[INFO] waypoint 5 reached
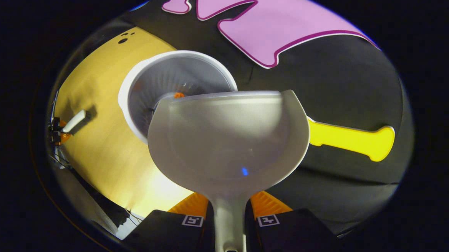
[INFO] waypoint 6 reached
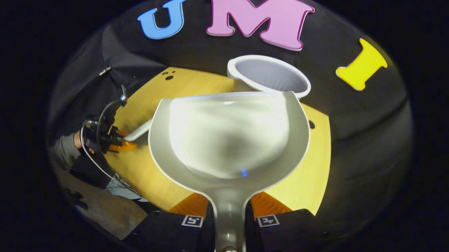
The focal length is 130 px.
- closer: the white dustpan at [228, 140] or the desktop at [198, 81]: the white dustpan
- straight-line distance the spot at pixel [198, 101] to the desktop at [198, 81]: 51.3 cm
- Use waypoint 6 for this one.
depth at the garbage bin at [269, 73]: 37.3 cm
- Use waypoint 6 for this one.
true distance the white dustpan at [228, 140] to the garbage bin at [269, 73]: 34.1 cm
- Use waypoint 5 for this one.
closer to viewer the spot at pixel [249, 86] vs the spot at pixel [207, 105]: the spot at pixel [207, 105]
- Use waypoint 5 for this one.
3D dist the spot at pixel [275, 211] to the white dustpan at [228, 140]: 12.7 cm
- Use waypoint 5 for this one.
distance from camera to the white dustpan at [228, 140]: 18.0 cm
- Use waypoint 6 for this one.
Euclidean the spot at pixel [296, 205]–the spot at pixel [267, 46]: 64.5 cm
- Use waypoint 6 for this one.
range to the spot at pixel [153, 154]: 12.9 cm
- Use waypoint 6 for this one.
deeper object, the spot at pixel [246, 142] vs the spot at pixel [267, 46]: the spot at pixel [267, 46]
